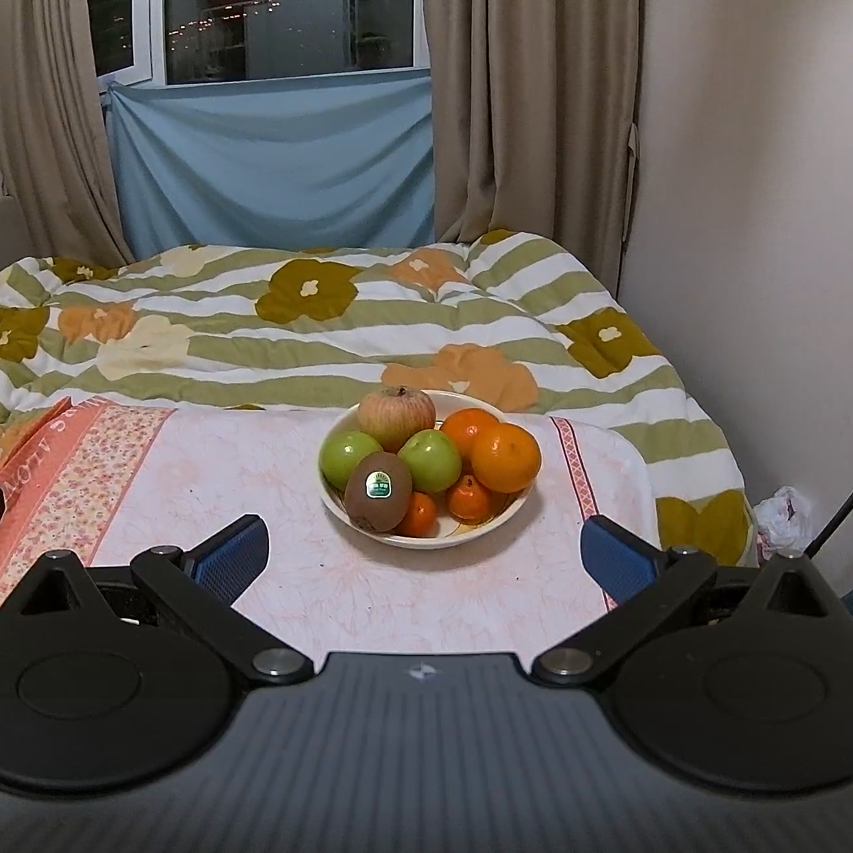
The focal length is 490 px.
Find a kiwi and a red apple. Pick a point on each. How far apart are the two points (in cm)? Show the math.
Kiwi: at (378, 490), depth ≈ 35.5 cm
Red apple: at (393, 416), depth ≈ 43.7 cm
Gap in the image plane ≈ 5.3 cm
Depth gap = 43.7 - 35.5 = 8.2 cm
Total distance = √(gap in the image plane² + depth gap²) = √(5.3² + 8.2²) = 9.8 cm
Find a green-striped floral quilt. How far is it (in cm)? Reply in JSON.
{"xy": [502, 321], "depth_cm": 100.3}
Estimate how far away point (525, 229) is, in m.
1.36
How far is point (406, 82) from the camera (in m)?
1.31
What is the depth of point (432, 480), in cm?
39.2
